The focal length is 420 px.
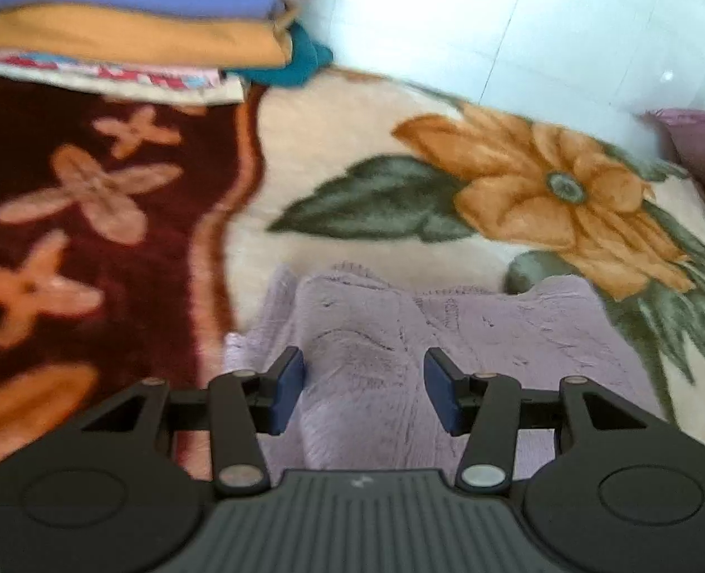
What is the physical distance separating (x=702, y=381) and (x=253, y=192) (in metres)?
0.48

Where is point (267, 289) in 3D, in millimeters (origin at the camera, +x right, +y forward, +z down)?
(-57, 277, 3)

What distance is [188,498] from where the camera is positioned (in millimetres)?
55

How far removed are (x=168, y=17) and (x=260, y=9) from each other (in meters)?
0.12

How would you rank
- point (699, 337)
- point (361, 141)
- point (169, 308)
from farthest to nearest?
point (361, 141) > point (699, 337) > point (169, 308)

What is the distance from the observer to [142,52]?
15.74 inches

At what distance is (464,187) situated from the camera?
489mm

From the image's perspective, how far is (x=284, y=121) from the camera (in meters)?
0.47

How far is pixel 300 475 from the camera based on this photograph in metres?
0.06

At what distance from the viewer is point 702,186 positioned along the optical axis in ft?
2.34

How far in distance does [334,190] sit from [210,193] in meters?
0.12

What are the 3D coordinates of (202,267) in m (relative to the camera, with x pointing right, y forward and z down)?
(-0.105, 0.280, -0.013)

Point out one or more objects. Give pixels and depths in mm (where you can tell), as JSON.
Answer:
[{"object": "flowered blanket", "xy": [412, 131], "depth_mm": 533}, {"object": "small lilac knit garment", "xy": [445, 336]}]

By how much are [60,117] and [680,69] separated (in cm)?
124.4

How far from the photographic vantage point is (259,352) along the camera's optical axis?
8.54 inches

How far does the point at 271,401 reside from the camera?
0.342 feet

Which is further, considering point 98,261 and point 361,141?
point 361,141

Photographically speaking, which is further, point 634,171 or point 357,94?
point 634,171
